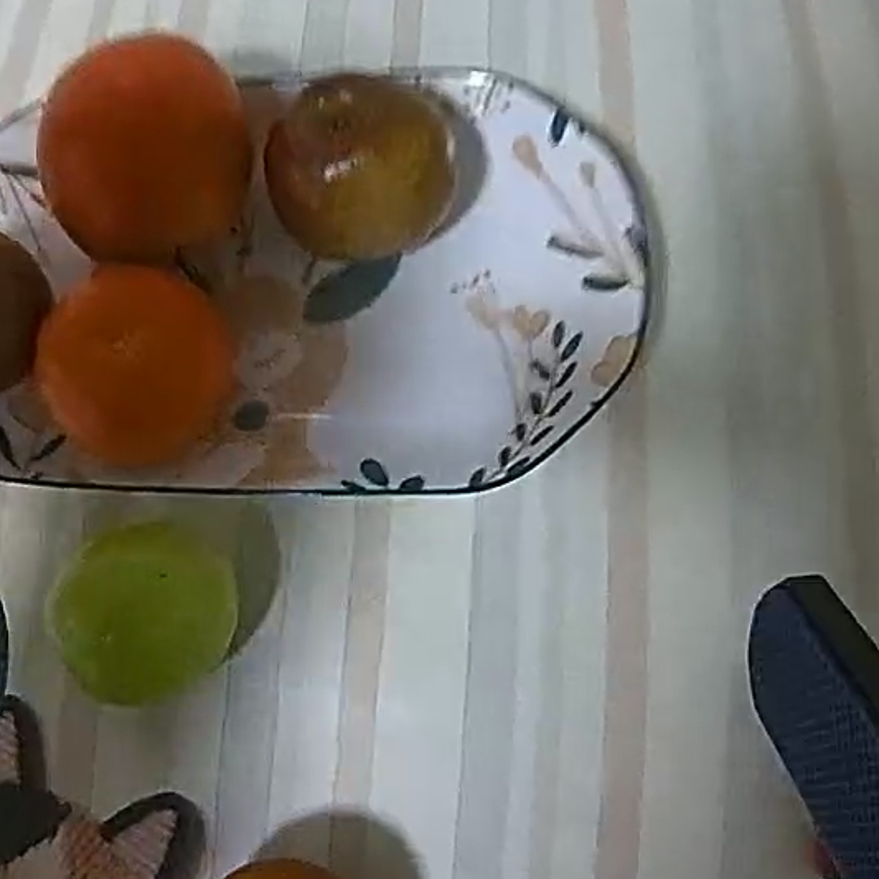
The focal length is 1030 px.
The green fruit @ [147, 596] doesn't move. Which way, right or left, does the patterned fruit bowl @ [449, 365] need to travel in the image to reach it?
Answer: left
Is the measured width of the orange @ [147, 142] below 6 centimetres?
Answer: no
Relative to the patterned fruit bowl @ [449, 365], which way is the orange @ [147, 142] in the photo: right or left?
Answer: left
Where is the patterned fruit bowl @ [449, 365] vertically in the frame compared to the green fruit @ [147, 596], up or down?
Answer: up
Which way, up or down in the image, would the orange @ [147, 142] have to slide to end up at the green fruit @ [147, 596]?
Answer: down
